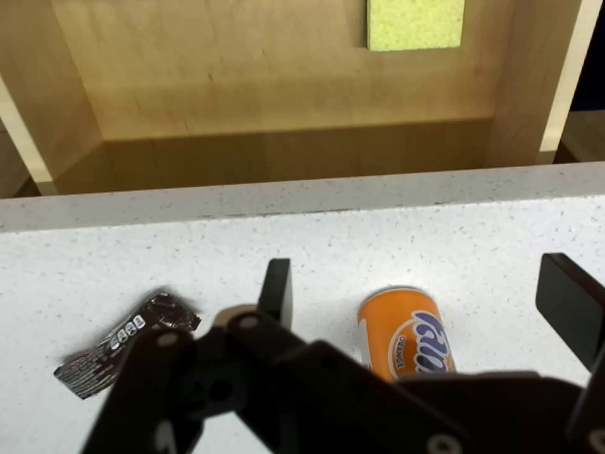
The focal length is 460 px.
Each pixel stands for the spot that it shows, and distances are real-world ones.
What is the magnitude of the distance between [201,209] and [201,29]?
0.511 feet

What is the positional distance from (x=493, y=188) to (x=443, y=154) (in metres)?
0.149

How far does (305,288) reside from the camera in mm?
309

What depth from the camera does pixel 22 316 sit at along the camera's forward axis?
1.065 feet

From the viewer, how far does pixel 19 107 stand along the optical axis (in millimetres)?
300

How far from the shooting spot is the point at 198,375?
10.5cm

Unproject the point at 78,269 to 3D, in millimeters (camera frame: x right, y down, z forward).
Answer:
(-139, 26, 296)

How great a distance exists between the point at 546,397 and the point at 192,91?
356 mm

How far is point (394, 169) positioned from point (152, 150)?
0.719 feet

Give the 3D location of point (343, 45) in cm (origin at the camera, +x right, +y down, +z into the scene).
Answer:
(3.2, -14.2, 35.6)

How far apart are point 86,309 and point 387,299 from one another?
7.99 inches

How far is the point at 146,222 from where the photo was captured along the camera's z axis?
0.275 metres

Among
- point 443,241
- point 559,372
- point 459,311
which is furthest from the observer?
point 559,372

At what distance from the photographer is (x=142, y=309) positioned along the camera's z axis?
0.982 feet

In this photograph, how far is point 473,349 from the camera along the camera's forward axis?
0.355 m

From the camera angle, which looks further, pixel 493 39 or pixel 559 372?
pixel 559 372

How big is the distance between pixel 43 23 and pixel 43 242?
0.162m

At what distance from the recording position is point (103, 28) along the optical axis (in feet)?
1.154

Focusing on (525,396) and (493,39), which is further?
(493,39)

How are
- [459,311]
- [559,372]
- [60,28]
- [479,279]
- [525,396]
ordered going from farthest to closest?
1. [559,372]
2. [60,28]
3. [459,311]
4. [479,279]
5. [525,396]

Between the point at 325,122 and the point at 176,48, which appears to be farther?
the point at 325,122

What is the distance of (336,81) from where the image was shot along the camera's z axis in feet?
1.229

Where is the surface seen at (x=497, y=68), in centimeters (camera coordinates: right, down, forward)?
(15.9, -13.0, 36.6)
